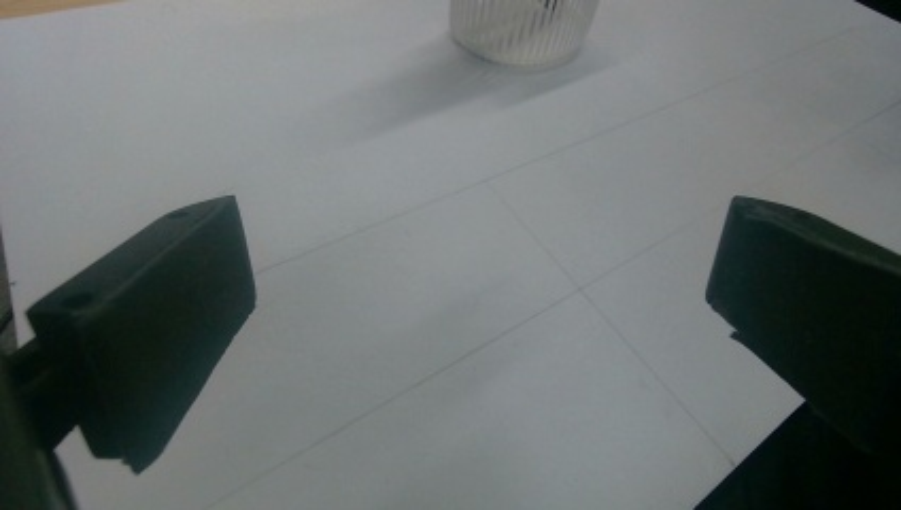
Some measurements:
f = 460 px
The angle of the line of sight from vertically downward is 36°.
